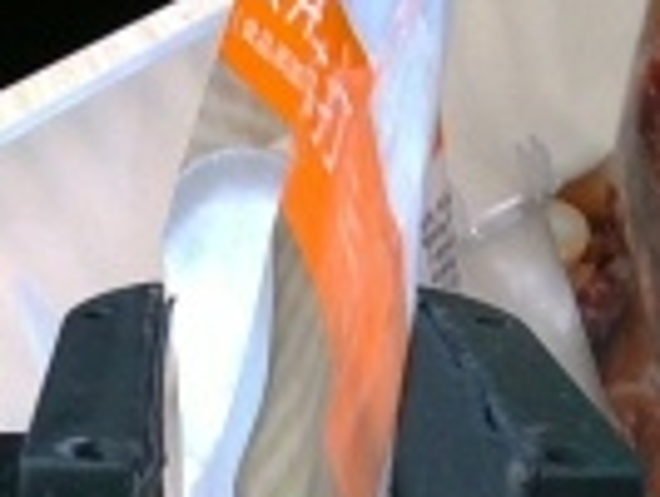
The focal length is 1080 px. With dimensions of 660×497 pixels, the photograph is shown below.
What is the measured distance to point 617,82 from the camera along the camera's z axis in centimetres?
28.9

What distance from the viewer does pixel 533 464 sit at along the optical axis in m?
0.075

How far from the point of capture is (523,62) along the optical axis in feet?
0.902

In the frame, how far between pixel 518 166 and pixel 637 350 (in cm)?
7.6

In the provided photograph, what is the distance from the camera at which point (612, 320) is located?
0.257 meters

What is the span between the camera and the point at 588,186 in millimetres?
297

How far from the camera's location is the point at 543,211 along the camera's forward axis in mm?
298

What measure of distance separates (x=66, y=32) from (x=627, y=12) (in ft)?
2.448

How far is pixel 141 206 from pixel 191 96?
0.097ft

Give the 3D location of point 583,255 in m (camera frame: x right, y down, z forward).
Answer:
(0.062, 0.002, 0.281)

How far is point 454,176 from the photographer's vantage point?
0.951ft

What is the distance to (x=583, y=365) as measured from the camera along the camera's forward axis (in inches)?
10.38

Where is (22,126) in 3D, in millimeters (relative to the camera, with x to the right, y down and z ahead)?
(-67, -27, 231)

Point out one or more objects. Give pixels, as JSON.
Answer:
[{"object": "orange-and-white pouch", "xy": [330, 231]}]
